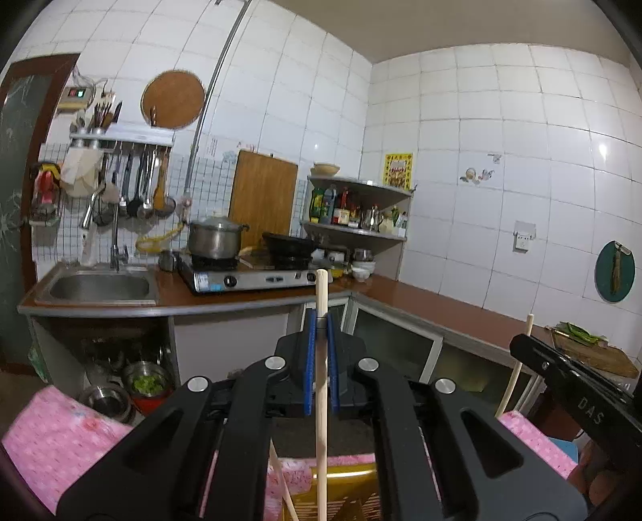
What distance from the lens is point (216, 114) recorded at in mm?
1161

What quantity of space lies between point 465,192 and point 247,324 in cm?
148.5

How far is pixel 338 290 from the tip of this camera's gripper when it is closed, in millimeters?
1165

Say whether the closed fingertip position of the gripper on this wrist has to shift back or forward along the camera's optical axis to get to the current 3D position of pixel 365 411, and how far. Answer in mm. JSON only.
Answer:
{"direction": "back", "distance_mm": 64}

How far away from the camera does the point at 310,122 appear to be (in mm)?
1607

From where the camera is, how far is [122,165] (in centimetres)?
86.5

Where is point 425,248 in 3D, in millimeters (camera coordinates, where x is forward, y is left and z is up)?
(1601, -719, 49)

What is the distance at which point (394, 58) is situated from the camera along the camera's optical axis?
1.693 meters

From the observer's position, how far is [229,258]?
1029 mm

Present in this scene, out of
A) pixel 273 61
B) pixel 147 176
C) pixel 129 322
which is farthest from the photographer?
pixel 273 61

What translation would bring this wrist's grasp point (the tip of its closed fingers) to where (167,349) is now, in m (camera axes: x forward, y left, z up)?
(0.633, 0.581, -0.323)

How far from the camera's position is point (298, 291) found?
113.9 cm

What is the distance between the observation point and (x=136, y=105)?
32.93 inches

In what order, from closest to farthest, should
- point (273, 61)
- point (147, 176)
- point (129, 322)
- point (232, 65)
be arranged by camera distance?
point (129, 322) → point (147, 176) → point (232, 65) → point (273, 61)

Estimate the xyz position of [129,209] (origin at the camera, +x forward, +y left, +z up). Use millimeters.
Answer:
(884, 892, 214)

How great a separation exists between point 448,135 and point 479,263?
0.911 m

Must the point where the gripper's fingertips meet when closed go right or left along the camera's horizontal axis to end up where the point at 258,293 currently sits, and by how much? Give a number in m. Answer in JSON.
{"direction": "left", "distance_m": 0.264}

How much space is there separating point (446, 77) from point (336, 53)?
933 mm

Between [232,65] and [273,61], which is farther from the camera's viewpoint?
[273,61]

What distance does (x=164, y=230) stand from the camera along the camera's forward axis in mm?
1124

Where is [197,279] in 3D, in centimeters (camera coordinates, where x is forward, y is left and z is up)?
(82.9, 45.4, -8.7)

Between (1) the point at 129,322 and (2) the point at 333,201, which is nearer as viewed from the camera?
(1) the point at 129,322

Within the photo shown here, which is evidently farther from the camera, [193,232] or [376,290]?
[376,290]

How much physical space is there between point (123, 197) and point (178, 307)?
654mm

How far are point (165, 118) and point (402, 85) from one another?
5.957 feet

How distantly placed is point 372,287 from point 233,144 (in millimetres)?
1186

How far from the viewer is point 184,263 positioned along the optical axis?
963 millimetres
